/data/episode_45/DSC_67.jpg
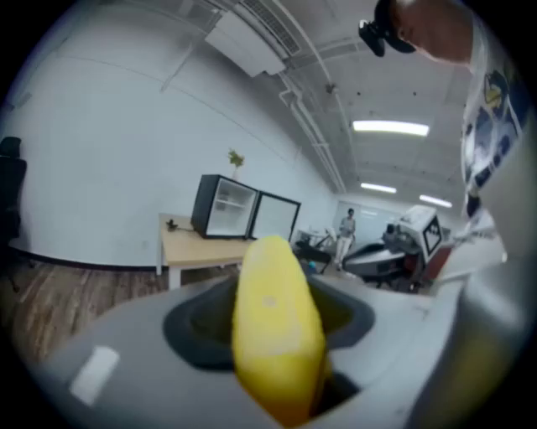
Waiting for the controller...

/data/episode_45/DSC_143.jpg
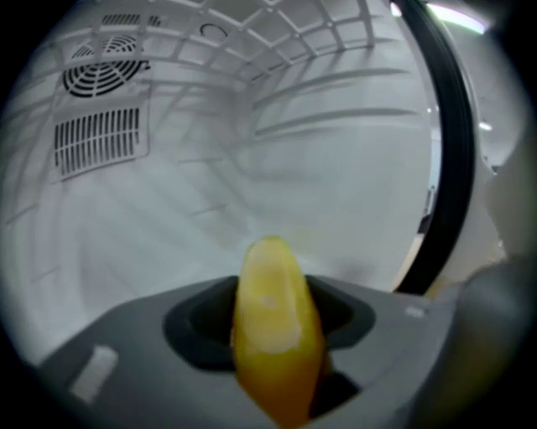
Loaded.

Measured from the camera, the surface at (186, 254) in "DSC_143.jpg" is 11.8 cm away.
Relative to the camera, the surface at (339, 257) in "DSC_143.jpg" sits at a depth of 12.5 cm.
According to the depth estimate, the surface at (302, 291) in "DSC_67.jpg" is 9.2 cm from the camera.
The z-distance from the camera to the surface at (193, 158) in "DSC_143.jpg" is 11.0 cm.
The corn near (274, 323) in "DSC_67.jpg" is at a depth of 7.0 cm.
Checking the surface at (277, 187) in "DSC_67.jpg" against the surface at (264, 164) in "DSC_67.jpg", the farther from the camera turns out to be the surface at (277, 187) in "DSC_67.jpg".
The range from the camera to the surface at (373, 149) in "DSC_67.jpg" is 267.2 cm.
